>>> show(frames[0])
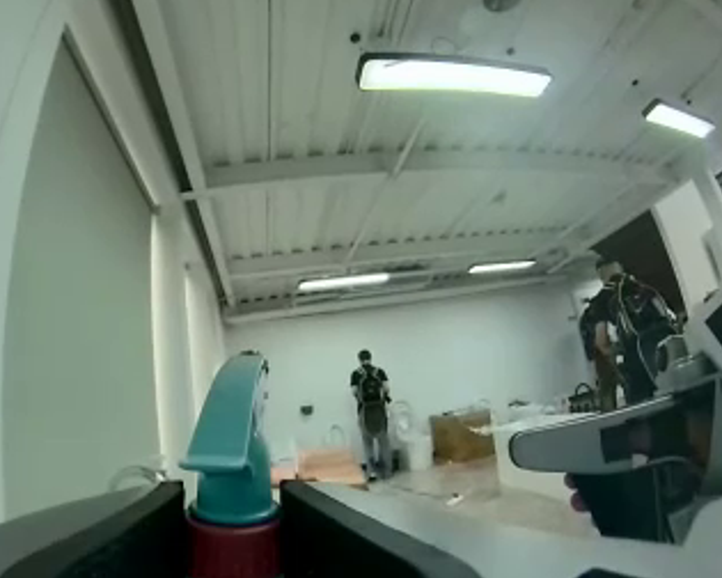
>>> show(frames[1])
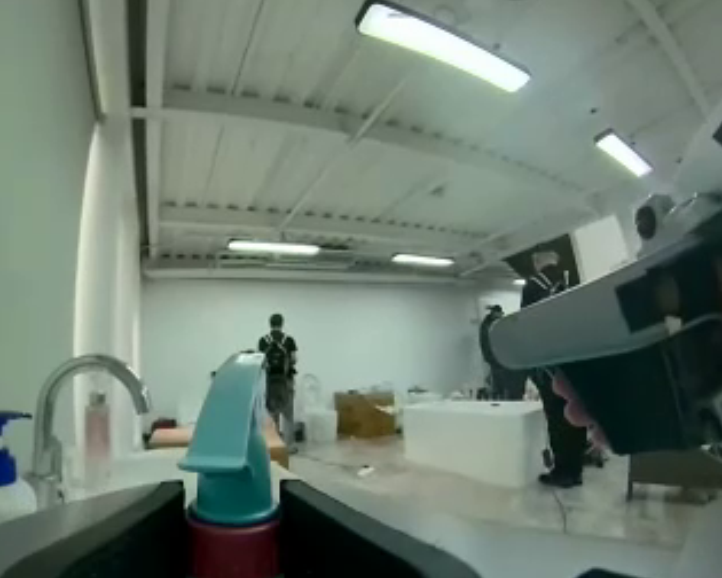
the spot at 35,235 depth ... 2.5 feet
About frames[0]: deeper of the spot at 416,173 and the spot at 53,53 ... the spot at 416,173
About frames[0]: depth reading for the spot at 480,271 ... 17.5 feet
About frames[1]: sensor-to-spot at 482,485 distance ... 9.3 feet
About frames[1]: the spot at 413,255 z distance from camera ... 17.9 feet
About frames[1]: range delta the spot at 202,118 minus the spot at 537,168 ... -6.2 feet
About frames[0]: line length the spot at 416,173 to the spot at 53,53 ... 8.8 feet
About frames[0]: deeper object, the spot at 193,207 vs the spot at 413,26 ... the spot at 193,207
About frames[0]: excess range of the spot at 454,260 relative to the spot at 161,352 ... 11.6 feet
